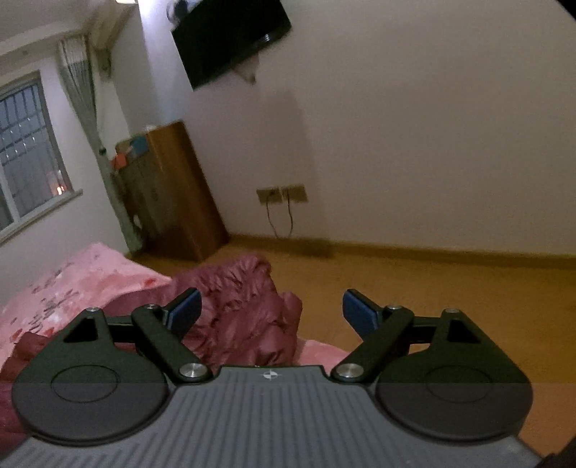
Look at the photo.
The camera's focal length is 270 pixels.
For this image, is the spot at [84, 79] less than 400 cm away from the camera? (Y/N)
Y
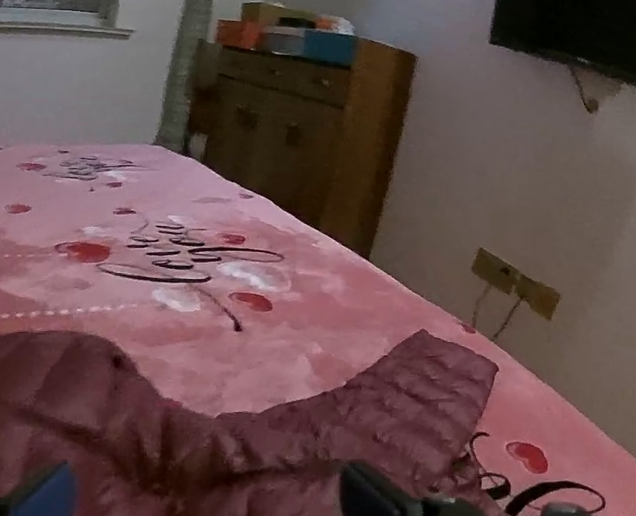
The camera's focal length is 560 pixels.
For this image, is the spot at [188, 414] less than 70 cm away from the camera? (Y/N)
Y
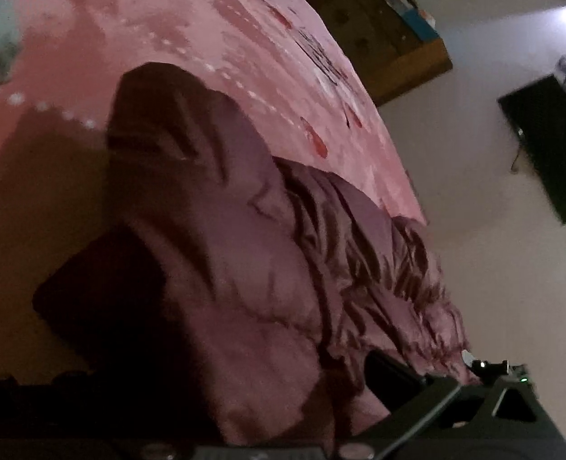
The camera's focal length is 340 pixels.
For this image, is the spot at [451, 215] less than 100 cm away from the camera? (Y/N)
N
